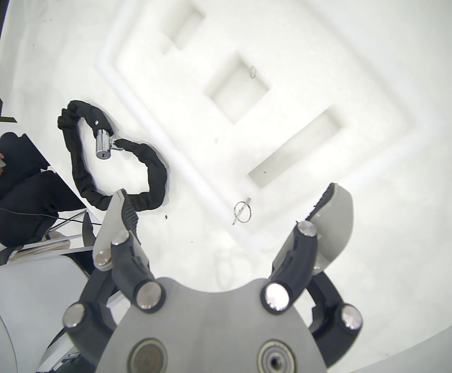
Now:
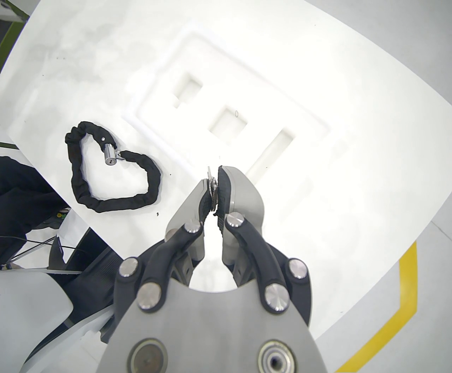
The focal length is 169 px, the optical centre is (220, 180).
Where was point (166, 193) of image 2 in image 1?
[174, 193]
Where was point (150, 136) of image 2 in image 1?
[146, 121]
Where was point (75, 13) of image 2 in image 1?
out of view
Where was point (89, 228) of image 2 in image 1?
hidden
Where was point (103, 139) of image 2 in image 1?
[96, 123]
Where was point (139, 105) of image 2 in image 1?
[128, 74]
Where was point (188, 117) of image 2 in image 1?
[197, 90]
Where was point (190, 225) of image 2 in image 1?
moved
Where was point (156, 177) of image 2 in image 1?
[160, 174]
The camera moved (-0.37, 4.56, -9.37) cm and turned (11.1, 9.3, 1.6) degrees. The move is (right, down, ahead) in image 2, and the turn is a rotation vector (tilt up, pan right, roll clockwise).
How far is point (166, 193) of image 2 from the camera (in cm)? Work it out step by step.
Match in image 1: (174, 193)
Lens distortion: small
Corrected for the turn = (174, 193) rotated by (-11.1, -9.3, -1.6) degrees = (141, 231)
Shift in y = 231 - 193 = 38 px
Pixels from centre = 231 - 180 = 51 px
Depth = (focal length * move down - pixels from centre * move ahead) / shift = (169 * 4.56 - 51 * (-9.37)) / 38 = (770.64 - (-477.87)) / 38 = 1248.51 / 38 = 32.9 cm
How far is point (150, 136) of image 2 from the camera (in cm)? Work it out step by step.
Match in image 1: (146, 121)
Lens distortion: small
Corrected for the turn = (146, 121) rotated by (-11.1, -9.3, -1.6) degrees = (114, 155)
Shift in x = 114 - 150 = -36 px
Pixels from centre = 114 - 220 = -106 px
Depth = (focal length * move right - pixels from centre * move ahead) / shift = (169 * (-0.37) - (-106) * (-9.37)) / (-36) = (-62.53 - 993.22) / (-36) = -1055.75 / (-36) = 29.3 cm
